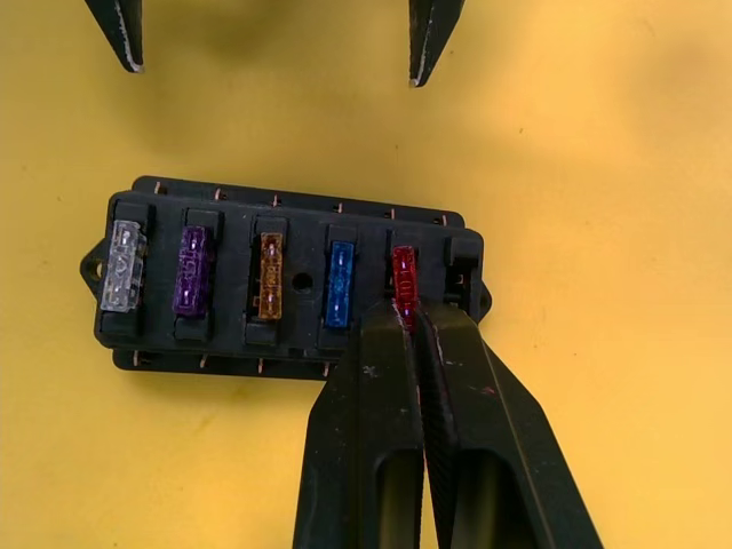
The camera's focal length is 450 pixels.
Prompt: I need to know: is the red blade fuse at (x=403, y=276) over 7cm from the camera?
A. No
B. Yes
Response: B.

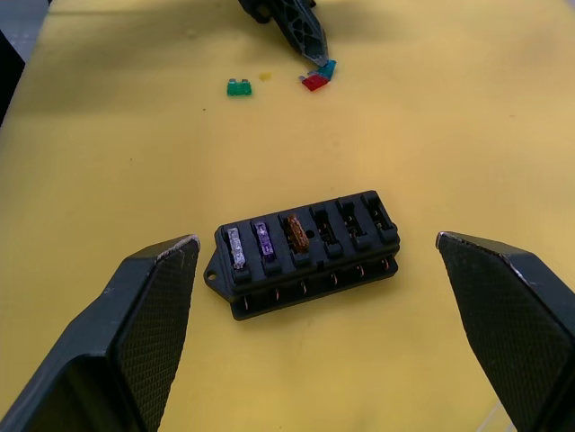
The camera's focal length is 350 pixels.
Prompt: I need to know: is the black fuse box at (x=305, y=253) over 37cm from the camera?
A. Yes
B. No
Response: B.

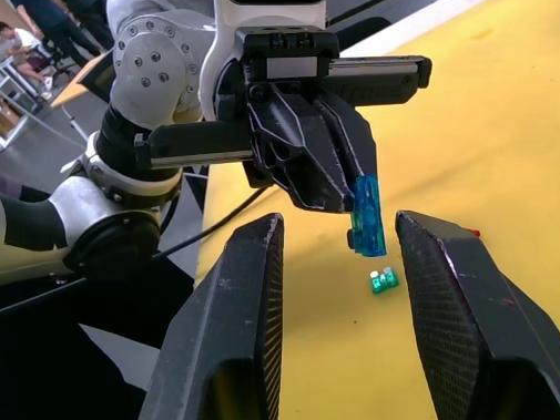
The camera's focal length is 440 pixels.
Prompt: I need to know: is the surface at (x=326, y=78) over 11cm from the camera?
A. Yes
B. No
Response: A.

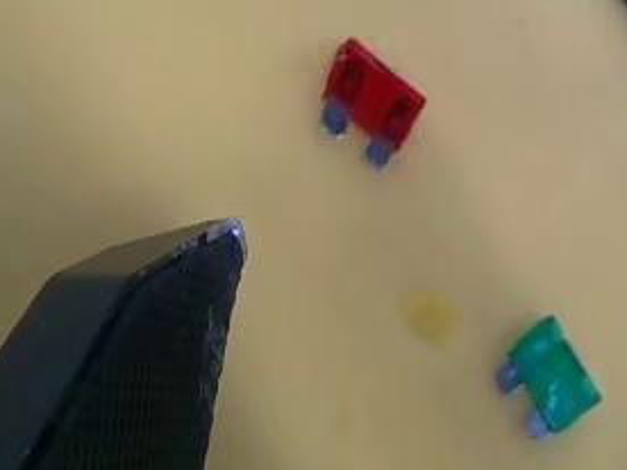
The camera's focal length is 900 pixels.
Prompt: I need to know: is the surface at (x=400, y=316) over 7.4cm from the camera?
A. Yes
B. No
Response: A.

